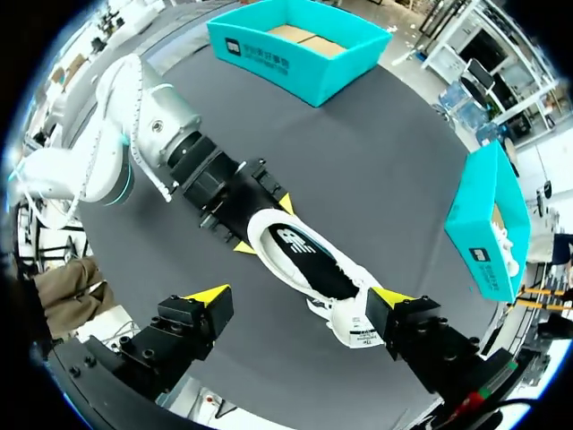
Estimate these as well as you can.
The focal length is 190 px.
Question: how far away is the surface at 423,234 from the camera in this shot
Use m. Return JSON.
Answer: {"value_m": 0.348}

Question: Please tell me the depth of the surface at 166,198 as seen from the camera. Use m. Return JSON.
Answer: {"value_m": 0.215}

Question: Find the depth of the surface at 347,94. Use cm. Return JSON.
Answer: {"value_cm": 36.3}

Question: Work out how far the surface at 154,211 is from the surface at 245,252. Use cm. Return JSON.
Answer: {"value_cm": 22.5}

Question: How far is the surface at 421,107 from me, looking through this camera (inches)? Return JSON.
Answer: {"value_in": 15.3}

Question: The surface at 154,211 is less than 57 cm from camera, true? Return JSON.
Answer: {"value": true}

